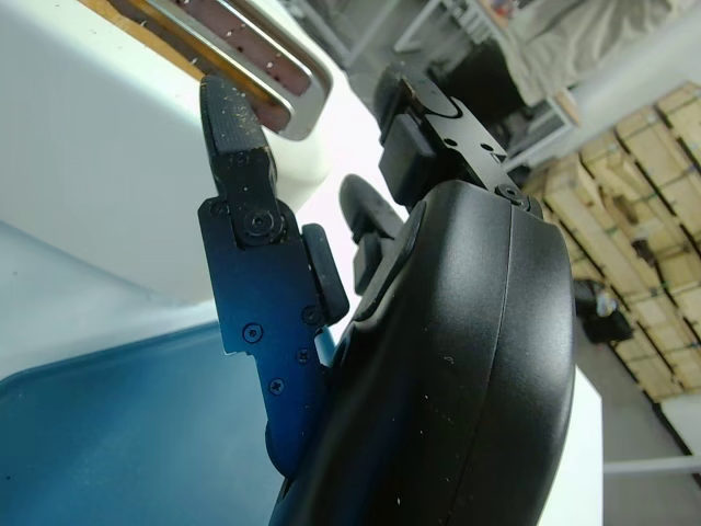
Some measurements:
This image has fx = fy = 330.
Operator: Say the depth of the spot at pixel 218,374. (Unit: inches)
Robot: 9.3 inches
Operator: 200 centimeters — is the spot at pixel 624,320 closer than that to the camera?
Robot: no
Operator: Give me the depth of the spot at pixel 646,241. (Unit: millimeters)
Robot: 2625 millimeters
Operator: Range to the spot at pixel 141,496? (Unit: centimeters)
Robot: 18.5 centimeters
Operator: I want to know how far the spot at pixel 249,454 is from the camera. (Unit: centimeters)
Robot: 22.6 centimeters
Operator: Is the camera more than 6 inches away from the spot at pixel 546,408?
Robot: no
